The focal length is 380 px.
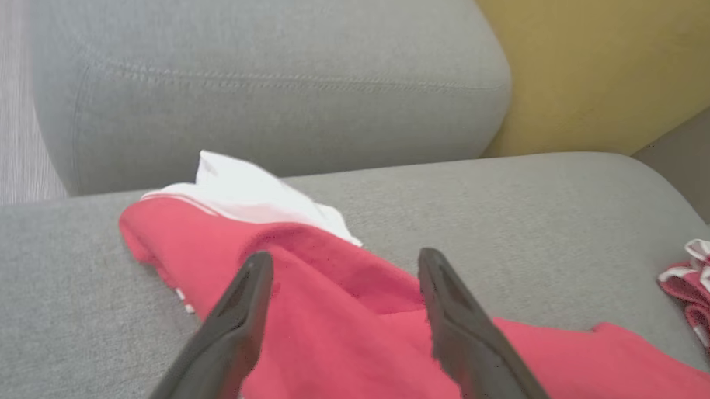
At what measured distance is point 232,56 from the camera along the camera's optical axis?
349 mm

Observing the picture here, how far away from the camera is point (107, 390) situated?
156 mm

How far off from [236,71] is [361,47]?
14.1 cm

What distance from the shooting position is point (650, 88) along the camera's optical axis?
506 millimetres

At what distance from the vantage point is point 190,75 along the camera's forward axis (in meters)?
0.331

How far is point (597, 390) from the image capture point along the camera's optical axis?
0.203m

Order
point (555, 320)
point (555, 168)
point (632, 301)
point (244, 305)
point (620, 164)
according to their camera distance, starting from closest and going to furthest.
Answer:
point (244, 305), point (555, 320), point (632, 301), point (555, 168), point (620, 164)

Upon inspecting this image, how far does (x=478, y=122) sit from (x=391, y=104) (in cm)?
16.3

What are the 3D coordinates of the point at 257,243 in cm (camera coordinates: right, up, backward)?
(-4.4, -2.0, -17.0)

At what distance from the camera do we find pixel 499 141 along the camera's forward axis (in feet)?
2.075

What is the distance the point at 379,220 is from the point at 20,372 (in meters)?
0.215

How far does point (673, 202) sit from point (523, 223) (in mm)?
314

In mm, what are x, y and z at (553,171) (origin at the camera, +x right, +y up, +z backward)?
(215, 30, -417)

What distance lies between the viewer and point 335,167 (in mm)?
450

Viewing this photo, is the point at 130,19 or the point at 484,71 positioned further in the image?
the point at 484,71

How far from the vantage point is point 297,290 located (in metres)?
0.171

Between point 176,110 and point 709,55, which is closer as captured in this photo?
point 176,110

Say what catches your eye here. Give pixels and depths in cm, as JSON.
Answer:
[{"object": "red garment", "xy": [351, 368], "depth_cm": 16.8}]
